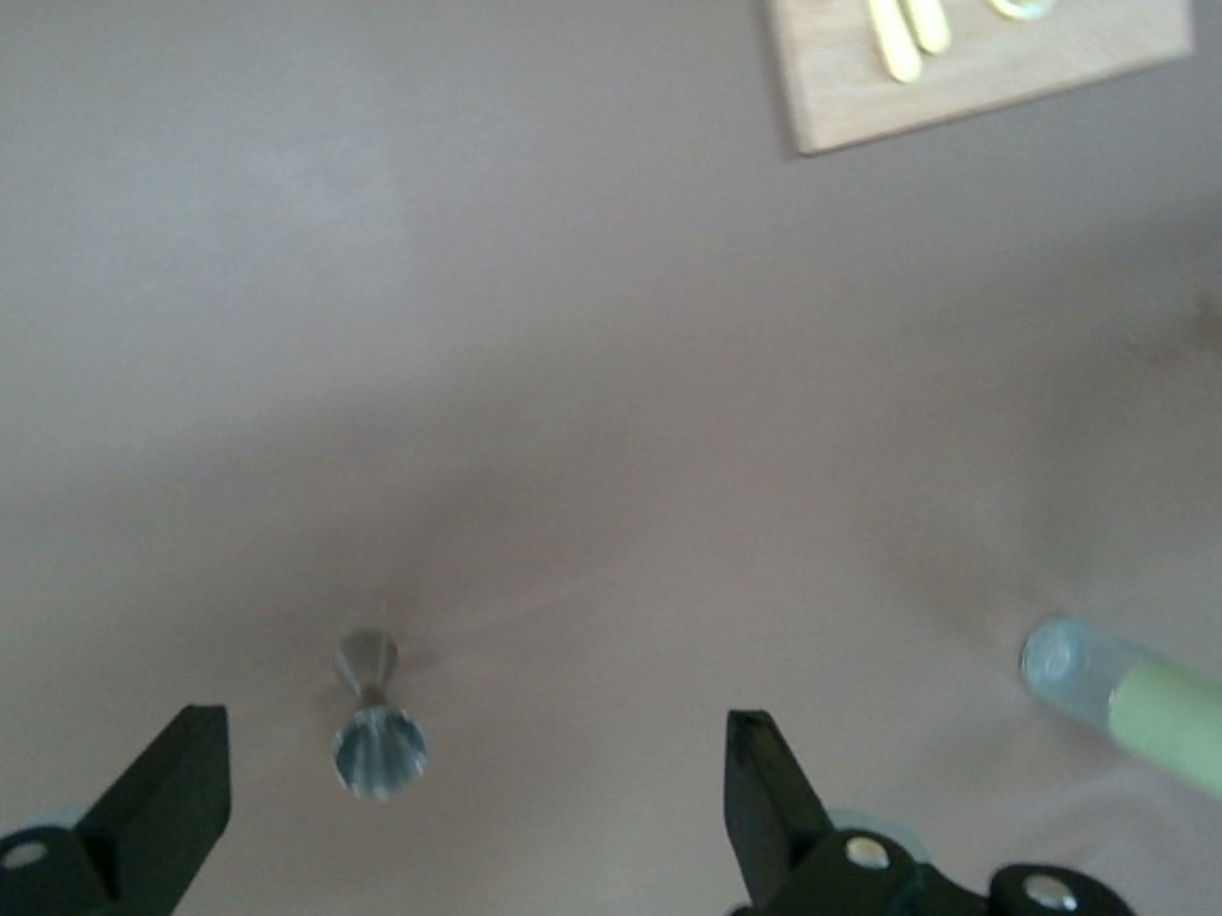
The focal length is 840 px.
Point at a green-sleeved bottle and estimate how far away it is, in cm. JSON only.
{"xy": [1136, 695], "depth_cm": 59.7}
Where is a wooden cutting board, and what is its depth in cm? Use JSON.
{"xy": [1049, 70], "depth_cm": 59.1}
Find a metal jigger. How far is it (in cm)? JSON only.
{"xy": [378, 723], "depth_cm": 44.4}
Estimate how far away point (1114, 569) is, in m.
0.697
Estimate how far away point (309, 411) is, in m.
0.512
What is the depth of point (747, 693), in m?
0.622
